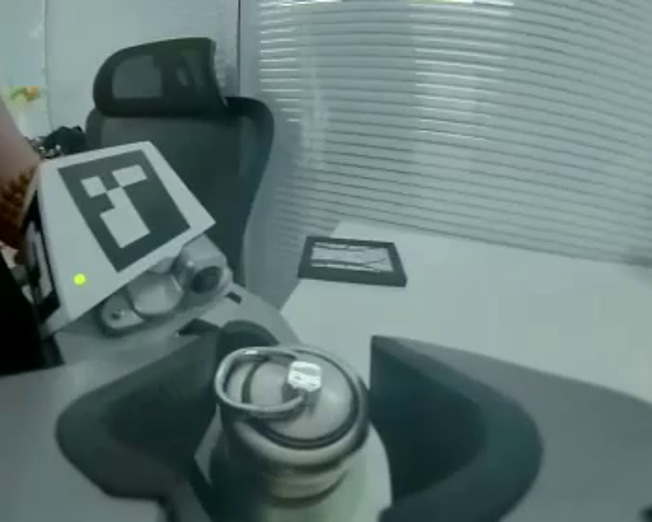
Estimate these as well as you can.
1. Camera distance of the lid? Round it. Answer "missing" if you can't see it.
0.09 meters
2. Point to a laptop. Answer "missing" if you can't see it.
missing
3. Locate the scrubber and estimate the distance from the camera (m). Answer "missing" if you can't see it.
missing
4. What depth does the camera see the surface at x=388, y=357 at? Round it.
0.09 meters
